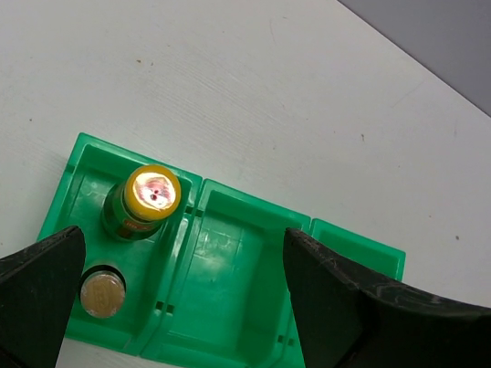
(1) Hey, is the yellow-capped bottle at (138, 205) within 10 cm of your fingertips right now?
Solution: Yes.
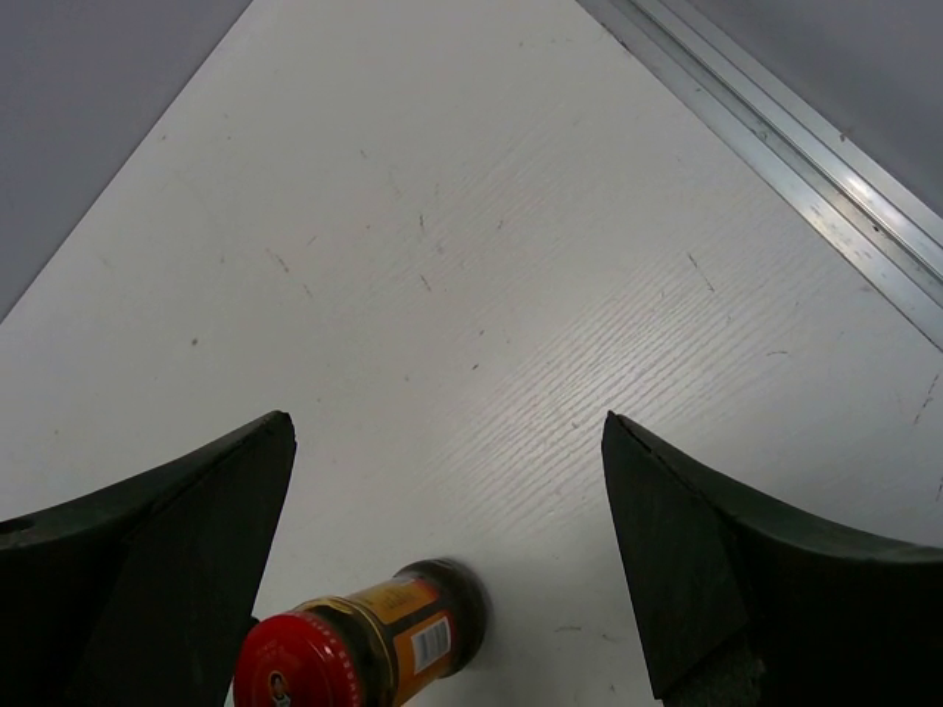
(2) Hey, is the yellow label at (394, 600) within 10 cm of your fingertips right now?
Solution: No.
